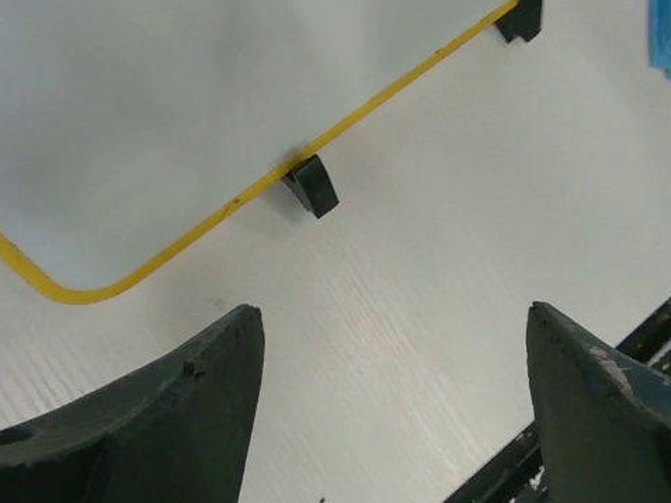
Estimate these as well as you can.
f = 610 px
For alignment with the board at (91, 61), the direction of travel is left.
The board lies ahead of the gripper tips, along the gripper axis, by 3 inches.
